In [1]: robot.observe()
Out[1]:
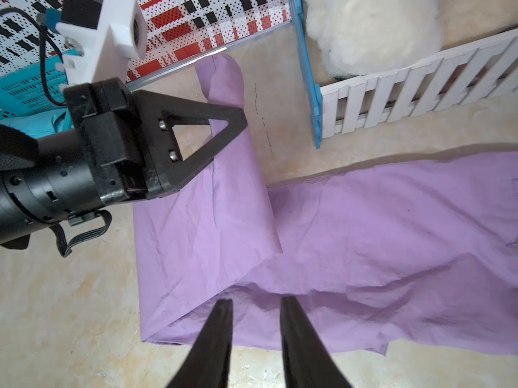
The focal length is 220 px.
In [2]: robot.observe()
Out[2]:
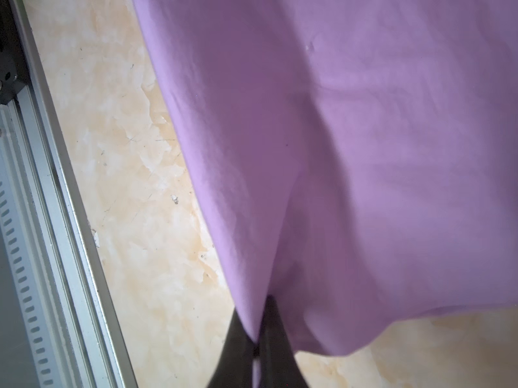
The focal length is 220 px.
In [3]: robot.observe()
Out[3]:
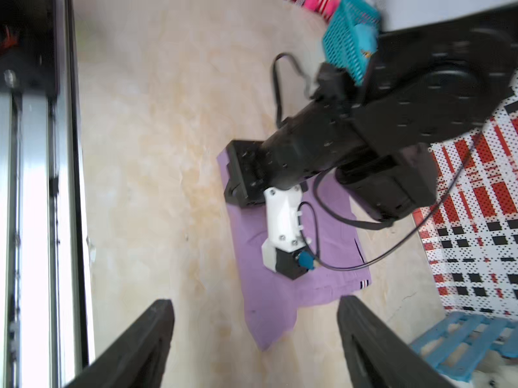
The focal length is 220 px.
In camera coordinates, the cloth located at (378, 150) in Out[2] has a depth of twelve centimetres.
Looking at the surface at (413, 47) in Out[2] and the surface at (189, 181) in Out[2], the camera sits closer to the surface at (413, 47) in Out[2].
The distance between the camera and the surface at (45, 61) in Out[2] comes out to twenty-three centimetres.
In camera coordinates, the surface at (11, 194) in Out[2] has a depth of twenty-four centimetres.
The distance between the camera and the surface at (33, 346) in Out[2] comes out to twenty-four centimetres.
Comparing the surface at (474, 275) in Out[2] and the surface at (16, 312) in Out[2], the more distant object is the surface at (16, 312) in Out[2].
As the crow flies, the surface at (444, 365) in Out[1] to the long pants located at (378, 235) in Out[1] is fifteen centimetres.
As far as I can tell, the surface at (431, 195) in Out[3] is nineteen centimetres from the camera.
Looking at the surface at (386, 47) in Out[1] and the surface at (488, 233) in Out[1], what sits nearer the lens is the surface at (386, 47) in Out[1].
